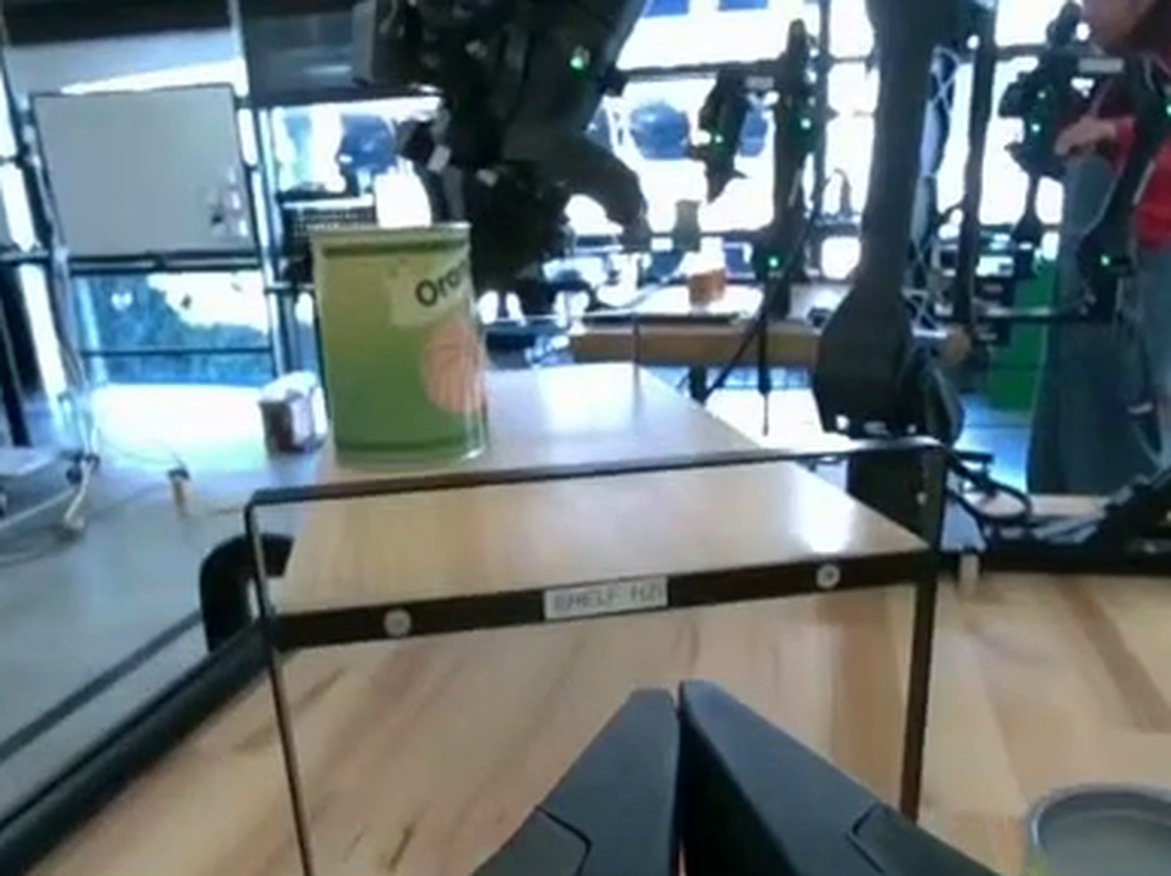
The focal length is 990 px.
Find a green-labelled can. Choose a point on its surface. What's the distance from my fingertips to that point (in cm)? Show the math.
Where the fingertips would meet: at (670, 728), depth: about 11.0 cm
Green-labelled can: at (392, 271), depth: about 39.1 cm
Ahead = object depth - fingertip depth = 39.1 - 11.0 = 28.1 cm
Right of the fingertips: about -8.4 cm
Down from the fingertips: about -13.3 cm
Straight-line distance = sqrt(ahead^2 + right^2 + down^2) = sqrt(28.1^2 + (-8.4)^2 + (-13.3)^2) = 32.2 cm
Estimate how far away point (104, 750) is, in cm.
46.1
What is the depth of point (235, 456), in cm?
418.9
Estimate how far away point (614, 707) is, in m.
0.516
